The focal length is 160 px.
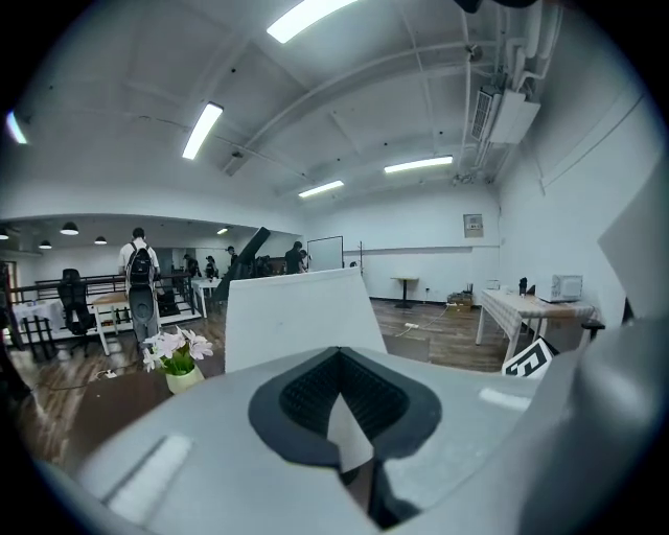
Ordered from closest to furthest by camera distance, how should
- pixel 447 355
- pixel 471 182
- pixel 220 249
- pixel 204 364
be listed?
pixel 204 364
pixel 447 355
pixel 471 182
pixel 220 249

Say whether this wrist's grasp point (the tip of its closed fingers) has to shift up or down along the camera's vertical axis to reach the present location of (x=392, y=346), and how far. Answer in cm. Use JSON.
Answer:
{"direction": "down", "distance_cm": 28.5}

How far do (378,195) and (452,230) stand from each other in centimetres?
196.3

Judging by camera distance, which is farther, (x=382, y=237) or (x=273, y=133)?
(x=382, y=237)

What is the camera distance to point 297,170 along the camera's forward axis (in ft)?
11.029

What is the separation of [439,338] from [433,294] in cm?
176.4

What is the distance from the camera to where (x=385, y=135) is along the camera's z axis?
2.194 metres

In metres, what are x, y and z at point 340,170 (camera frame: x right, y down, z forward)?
(0.091, -2.206, 3.201)

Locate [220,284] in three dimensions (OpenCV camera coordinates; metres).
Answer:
(-0.369, 0.050, 0.435)

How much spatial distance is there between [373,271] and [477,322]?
8.525ft

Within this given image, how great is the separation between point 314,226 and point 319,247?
58.64 inches

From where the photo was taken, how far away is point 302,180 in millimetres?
3740

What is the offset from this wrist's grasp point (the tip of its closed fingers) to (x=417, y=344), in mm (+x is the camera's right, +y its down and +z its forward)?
(354, 282, 508)

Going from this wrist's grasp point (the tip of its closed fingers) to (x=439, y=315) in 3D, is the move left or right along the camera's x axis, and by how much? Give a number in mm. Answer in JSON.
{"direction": "right", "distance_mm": 2058}

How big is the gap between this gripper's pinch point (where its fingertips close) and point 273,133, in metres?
3.214

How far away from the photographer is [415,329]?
2268mm

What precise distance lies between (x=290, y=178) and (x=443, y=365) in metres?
4.676

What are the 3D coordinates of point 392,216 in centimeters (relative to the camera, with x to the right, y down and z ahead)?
(139.3, -129.7, 367.7)

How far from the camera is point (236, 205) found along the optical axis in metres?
3.304

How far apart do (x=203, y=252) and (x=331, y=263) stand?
11.855 feet

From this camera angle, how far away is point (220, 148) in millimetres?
2228

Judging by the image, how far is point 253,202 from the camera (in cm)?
363.4

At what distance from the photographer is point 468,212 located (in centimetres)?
278.8

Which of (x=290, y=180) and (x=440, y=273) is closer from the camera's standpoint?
(x=440, y=273)

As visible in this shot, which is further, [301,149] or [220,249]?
[220,249]

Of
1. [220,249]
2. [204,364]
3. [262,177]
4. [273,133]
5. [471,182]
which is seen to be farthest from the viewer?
[220,249]

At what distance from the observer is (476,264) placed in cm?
282.9
